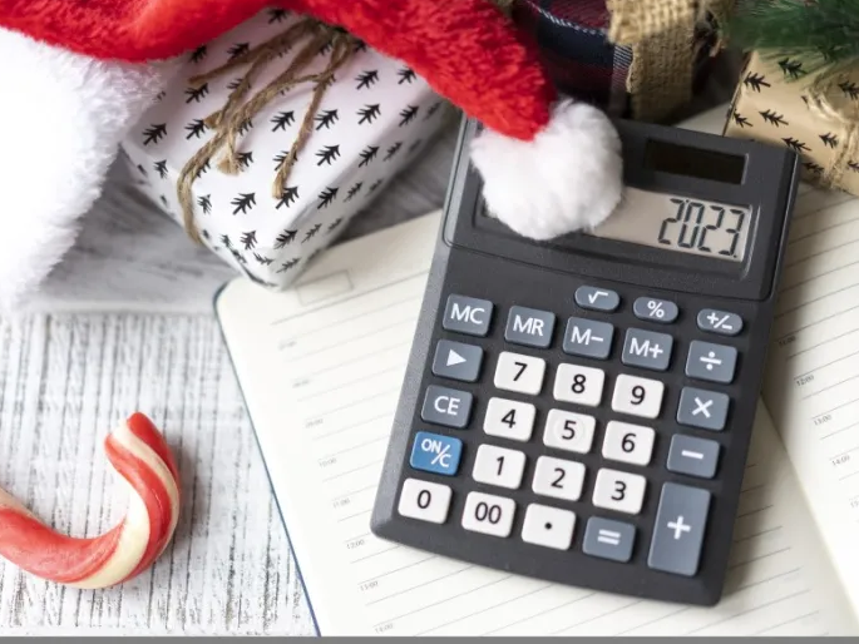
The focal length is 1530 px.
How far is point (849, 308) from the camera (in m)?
0.440
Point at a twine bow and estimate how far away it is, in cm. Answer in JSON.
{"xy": [262, 98], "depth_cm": 43.7}
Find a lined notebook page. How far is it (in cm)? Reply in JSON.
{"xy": [342, 450], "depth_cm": 44.7}
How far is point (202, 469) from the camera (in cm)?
46.0
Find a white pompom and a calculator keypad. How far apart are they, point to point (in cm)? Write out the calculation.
White pompom: at (553, 173), depth ≈ 41.0 cm
Calculator keypad: at (578, 425), depth ≈ 42.4 cm
Offset in the image plane ≈ 6.9 cm
Depth offset = 42.4 − 41.0 = 1.4 cm
Straight-line distance = √(offset in the image plane² + depth offset²) = √(6.9² + 1.4²) = 7.0 cm
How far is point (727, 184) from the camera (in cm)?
43.0
